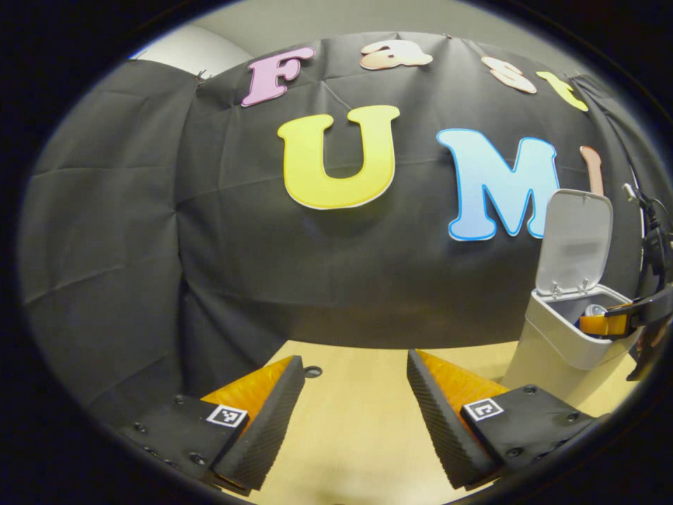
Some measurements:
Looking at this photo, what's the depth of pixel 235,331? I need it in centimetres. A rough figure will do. Roughly 75 centimetres.
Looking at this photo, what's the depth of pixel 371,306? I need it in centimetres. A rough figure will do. Roughly 59 centimetres.
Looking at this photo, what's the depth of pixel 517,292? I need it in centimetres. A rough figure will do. Roughly 45 centimetres.
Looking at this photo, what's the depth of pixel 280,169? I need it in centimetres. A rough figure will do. Roughly 61 centimetres.
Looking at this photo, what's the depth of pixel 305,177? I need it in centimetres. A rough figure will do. Roughly 59 centimetres.
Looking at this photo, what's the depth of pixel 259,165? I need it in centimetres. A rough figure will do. Roughly 63 centimetres.
